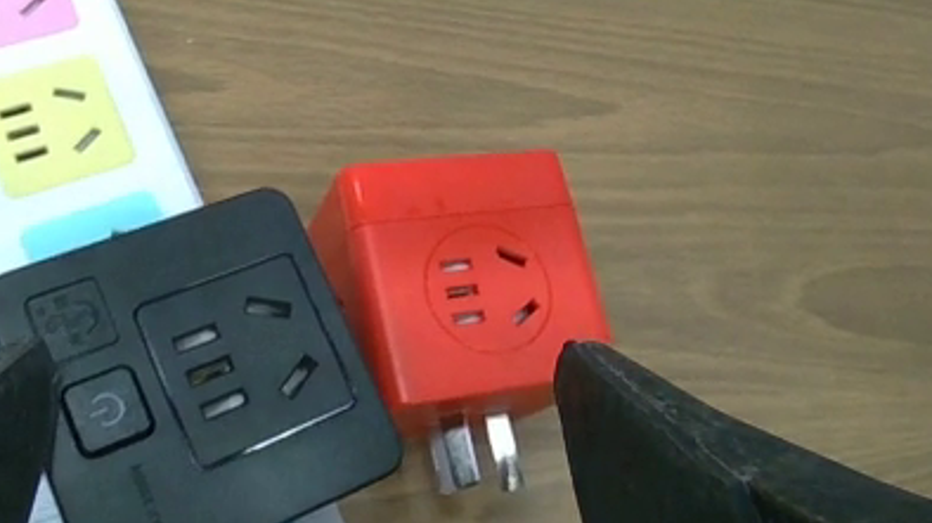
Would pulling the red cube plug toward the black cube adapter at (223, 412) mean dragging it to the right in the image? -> No.
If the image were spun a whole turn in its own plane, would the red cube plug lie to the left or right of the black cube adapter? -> Right.
